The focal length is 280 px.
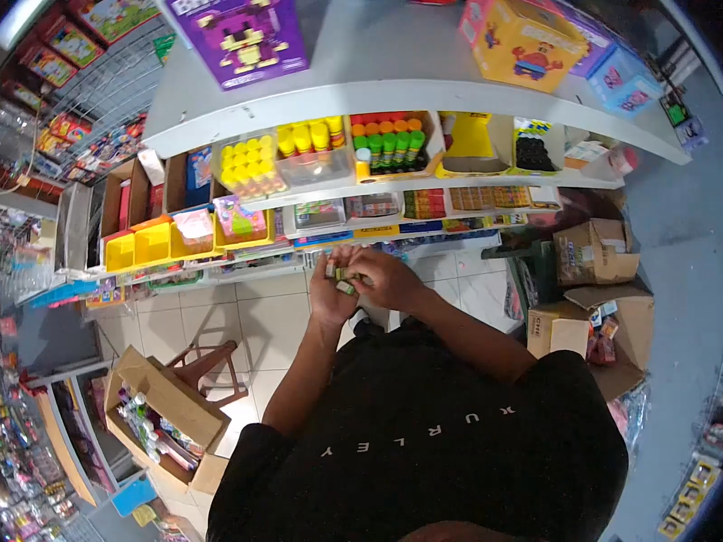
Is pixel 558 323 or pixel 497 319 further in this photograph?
pixel 497 319

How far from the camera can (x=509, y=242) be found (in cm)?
126.9

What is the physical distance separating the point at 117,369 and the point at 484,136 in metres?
1.30

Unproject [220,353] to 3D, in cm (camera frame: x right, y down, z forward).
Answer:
(-77.8, 45.9, 136.0)

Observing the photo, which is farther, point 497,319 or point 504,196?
point 497,319

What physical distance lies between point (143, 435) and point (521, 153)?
4.591ft

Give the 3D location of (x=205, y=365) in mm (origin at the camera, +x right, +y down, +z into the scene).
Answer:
(-740, 453, 1128)

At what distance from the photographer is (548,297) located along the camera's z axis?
0.96 meters

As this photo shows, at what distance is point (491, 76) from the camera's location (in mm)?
182

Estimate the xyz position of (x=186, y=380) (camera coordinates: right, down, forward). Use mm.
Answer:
(-733, 463, 938)

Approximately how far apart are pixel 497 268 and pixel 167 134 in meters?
1.59

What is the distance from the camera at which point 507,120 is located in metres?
0.38

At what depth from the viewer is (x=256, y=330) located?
4.601 feet

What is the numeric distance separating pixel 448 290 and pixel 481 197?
773 mm

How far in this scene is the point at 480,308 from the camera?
1416 millimetres

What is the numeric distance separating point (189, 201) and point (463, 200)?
836mm

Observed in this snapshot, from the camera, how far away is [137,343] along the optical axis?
4.552 ft

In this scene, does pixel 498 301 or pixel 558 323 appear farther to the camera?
pixel 498 301

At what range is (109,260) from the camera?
680mm

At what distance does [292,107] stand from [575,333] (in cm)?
87.0

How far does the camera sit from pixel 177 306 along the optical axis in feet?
4.56
